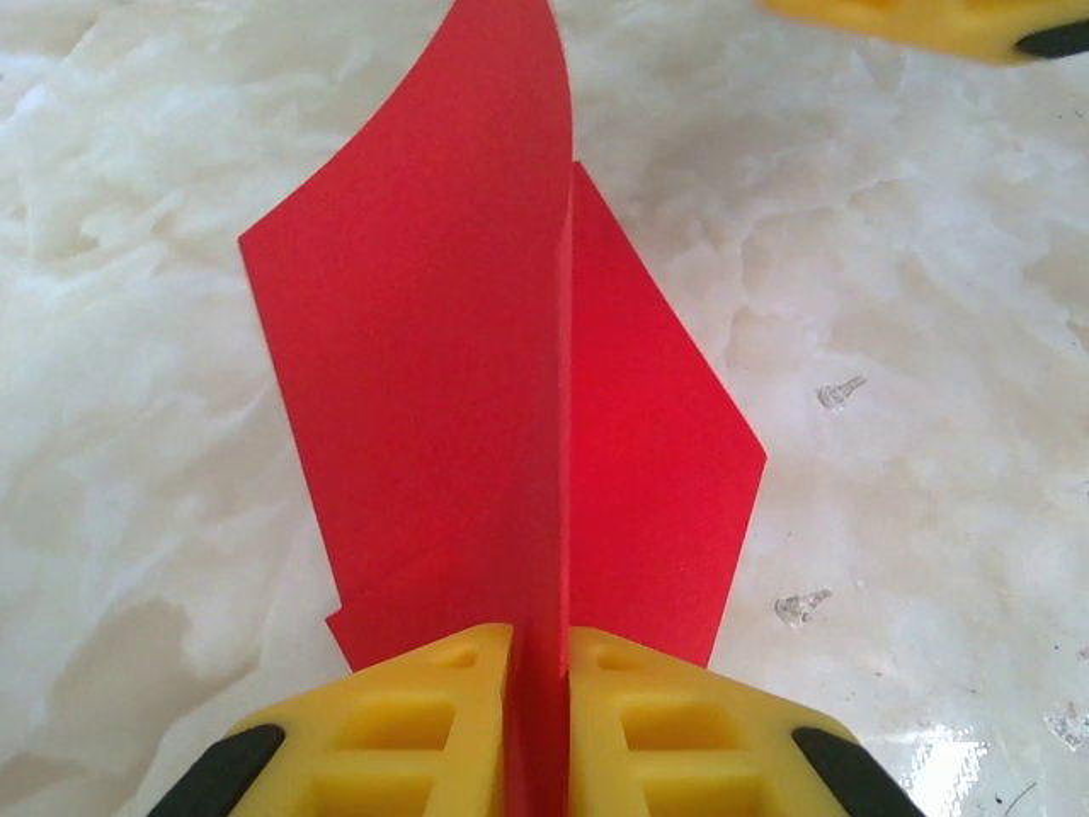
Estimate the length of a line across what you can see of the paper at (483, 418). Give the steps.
Physical size ≈ 9.4 cm
Edge pixels: (313, 500), (680, 324)
Size in the image = √((680 - 313)² + (500 - 324)²) = 407 px
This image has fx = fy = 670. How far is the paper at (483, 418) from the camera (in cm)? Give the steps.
Depth = focal length · physical size / size in the image = 670 · 9.4 / 407 = 15.5 cm
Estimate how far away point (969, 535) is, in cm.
14.4
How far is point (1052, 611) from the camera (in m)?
0.14
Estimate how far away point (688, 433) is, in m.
0.15
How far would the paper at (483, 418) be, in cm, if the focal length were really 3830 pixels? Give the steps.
Depth = focal length · physical size / size in the image = 3830 · 9.4 / 407 = 88.5 cm
